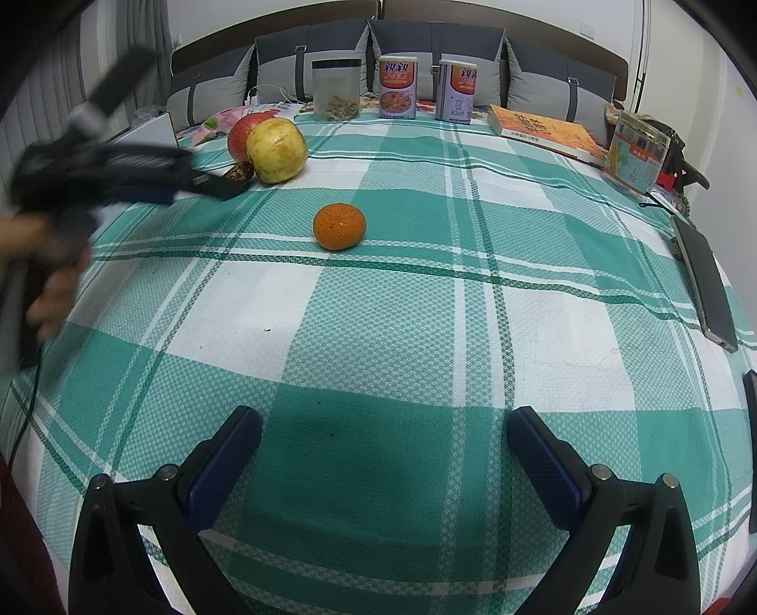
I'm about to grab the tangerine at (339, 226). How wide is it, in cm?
3.2 centimeters
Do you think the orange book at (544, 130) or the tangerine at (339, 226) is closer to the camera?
the tangerine
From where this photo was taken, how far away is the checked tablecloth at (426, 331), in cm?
13.7 centimeters
